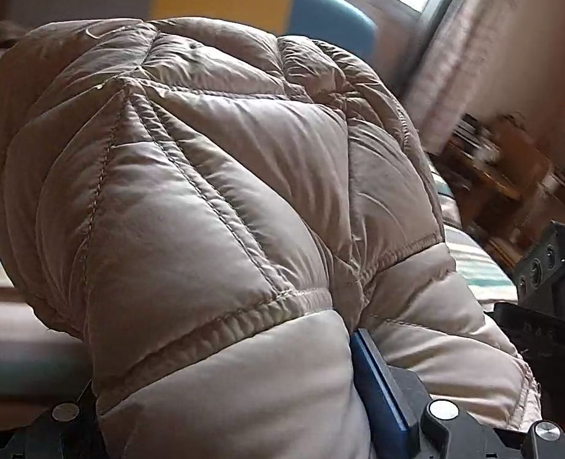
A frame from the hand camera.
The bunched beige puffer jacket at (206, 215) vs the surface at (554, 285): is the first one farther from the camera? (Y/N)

N.

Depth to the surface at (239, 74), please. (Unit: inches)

4.9 in or so.

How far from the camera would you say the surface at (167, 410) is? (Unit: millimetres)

The surface at (167, 410) sits about 68 mm away.

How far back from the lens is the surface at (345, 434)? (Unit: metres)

Roughly 0.080 m from the viewpoint.

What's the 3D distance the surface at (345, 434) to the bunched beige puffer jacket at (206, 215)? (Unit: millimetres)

They're about 62 mm apart.

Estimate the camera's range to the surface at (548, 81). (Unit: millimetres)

Around 1964 mm.

